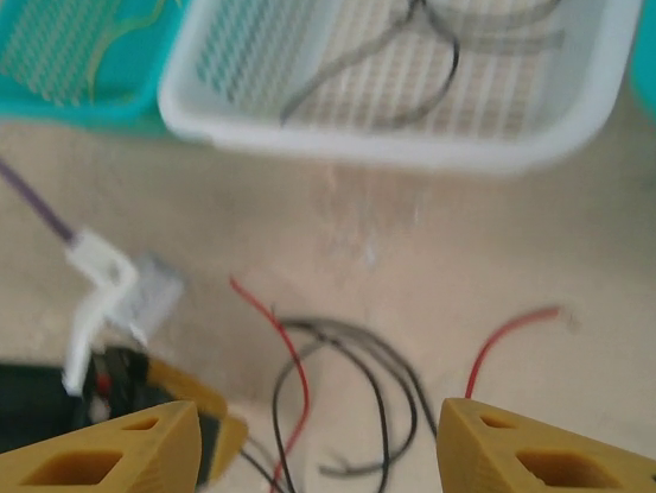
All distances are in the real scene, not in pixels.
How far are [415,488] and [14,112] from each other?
1.372 feet

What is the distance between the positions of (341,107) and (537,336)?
0.723ft

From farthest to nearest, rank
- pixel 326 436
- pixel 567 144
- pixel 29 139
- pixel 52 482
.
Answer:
pixel 29 139 > pixel 326 436 > pixel 567 144 > pixel 52 482

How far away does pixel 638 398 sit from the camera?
0.248 meters

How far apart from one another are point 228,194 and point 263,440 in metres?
0.200

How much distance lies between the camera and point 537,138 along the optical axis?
20.4cm

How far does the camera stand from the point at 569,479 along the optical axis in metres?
0.072

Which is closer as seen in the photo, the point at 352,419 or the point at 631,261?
the point at 631,261

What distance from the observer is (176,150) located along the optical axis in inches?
17.41

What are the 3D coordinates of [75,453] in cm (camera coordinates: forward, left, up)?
(7.1, 3.9, -3.2)

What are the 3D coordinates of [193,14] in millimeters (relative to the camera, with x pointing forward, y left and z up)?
(321, 93, 160)

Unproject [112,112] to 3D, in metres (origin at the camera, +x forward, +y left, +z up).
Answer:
(0.325, 0.153, 0.095)

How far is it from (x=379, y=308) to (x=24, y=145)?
0.491 m

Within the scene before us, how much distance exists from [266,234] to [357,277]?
87 millimetres

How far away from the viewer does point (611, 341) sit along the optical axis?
0.260 m

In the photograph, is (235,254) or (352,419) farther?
(235,254)

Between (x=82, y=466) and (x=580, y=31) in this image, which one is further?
(x=580, y=31)

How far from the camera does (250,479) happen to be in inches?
12.44

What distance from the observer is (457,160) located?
216mm

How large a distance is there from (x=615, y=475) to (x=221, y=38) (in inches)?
13.59

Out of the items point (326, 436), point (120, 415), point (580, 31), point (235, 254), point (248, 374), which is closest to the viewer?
point (120, 415)

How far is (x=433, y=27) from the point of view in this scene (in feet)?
1.180

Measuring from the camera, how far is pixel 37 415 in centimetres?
21.5
